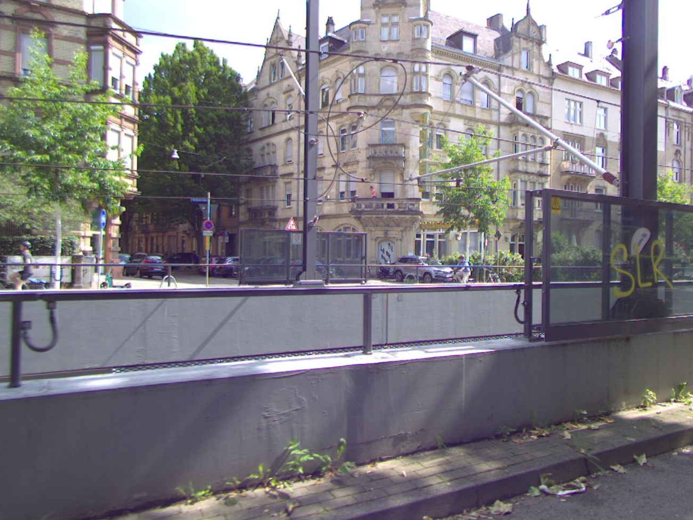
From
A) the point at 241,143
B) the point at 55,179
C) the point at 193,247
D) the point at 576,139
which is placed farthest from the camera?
the point at 193,247

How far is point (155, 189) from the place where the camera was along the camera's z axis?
40.7 metres

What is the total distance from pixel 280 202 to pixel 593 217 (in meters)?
27.2

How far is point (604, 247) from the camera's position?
14.2 feet

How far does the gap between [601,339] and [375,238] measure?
31.8 m

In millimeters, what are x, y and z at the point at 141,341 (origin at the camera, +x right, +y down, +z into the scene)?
(-3916, 1492, 10329)

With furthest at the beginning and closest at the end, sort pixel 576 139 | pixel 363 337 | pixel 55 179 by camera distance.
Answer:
pixel 576 139 → pixel 55 179 → pixel 363 337

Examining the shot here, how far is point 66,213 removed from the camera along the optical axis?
2338 centimetres

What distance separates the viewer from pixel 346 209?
123ft

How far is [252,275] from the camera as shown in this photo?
37.4ft

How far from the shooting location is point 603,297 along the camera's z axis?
4.58 metres

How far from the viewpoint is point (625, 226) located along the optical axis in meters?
4.77

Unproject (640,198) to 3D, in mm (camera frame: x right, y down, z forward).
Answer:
(2688, -538, 4688)

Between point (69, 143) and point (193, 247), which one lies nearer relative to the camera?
point (69, 143)

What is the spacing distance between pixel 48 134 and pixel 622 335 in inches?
729

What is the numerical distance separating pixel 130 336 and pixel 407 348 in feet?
21.0

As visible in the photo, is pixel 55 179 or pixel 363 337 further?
pixel 55 179

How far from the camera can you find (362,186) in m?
36.4

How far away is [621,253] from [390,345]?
8583 mm

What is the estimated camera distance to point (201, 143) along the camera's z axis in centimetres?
4368

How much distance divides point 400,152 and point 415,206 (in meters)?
3.76

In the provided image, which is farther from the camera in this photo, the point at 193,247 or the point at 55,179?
the point at 193,247

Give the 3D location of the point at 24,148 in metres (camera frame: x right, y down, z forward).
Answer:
(-9.97, -3.32, 16.76)
